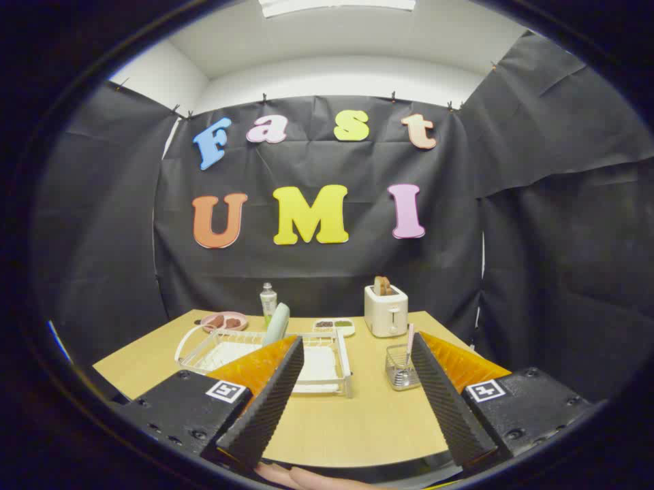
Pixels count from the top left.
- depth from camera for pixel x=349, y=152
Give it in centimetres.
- around 99.7 centimetres
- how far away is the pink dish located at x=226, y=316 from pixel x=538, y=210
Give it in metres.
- around 1.371 metres
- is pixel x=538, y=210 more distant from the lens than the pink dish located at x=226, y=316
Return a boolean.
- false
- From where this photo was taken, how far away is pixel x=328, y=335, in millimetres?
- around 631 millimetres
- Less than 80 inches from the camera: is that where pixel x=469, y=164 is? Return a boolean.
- true
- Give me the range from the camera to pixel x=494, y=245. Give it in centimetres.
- around 83.2 centimetres
